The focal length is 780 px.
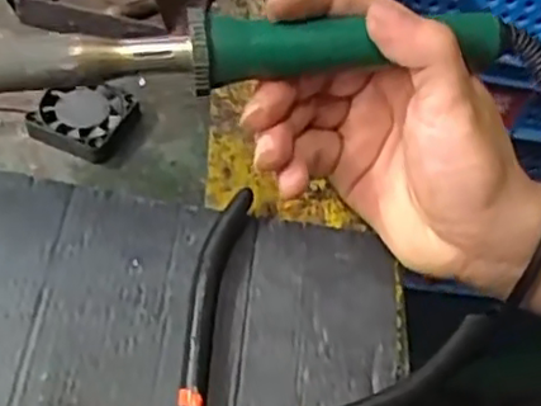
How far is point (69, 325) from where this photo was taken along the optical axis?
31.6 cm

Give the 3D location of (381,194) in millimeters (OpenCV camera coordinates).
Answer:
(52, -4, 359)

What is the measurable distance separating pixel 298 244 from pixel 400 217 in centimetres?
4.8

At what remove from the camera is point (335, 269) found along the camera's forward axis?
343mm

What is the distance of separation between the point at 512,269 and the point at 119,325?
170mm

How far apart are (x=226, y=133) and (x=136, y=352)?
12.6cm

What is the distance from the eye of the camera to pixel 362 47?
1.033 feet

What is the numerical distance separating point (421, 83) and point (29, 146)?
18.3 cm

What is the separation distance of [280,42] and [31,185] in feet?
0.424

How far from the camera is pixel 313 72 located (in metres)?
0.321

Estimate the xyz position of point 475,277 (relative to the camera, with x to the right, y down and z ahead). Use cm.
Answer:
(9.2, 3.3, 34.3)

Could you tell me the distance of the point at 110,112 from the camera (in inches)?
15.00

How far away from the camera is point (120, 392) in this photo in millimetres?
301

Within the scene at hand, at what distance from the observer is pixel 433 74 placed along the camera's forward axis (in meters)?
0.299

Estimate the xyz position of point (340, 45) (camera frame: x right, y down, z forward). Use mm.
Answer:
(28, -62, 315)

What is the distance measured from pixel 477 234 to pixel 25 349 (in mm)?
187

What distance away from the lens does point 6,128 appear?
37.6cm

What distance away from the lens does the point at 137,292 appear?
32.8 cm
